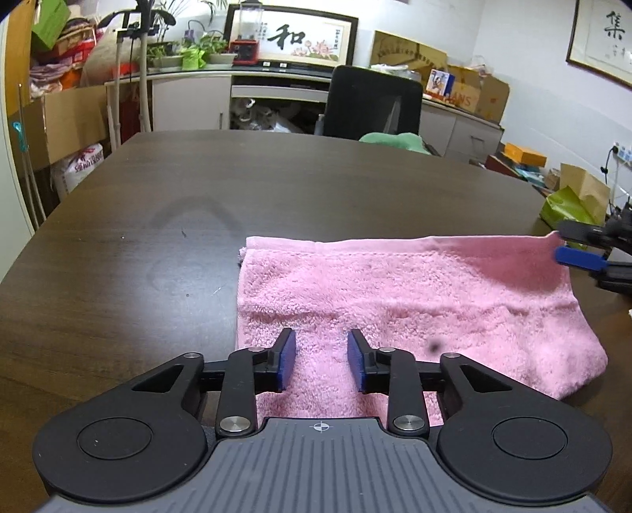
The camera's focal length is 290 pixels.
### closest to cam between the dark brown table seen at (197, 205) and the black office chair seen at (371, 105)?
The dark brown table.

### Which object lies further away from the lens, the surface at (271, 310) or the green bag seen at (565, 207)?
The green bag seen at (565, 207).

### For my depth test, please say which of the surface at (183, 82) and the surface at (563, 358) is the farther object.
The surface at (183, 82).

### I'm trying to figure out if the surface at (251, 81) or the surface at (196, 133) is closer to the camera. Which?
The surface at (196, 133).

### What's the camera's distance to the surface at (253, 107)?
134.0 centimeters.

